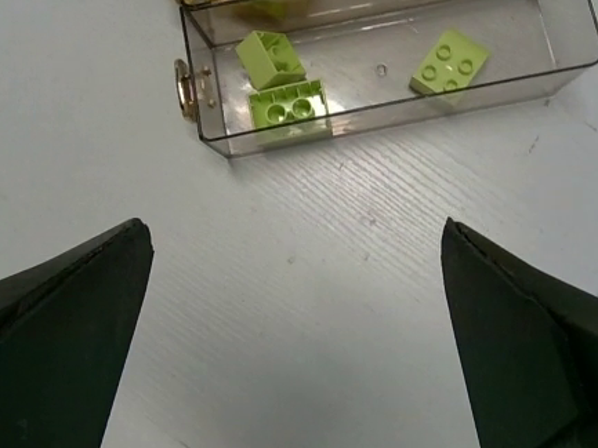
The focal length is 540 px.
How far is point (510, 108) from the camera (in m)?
0.35
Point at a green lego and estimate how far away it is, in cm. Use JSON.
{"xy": [267, 54], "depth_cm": 32.9}
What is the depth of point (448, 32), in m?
0.34
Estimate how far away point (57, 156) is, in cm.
36.3
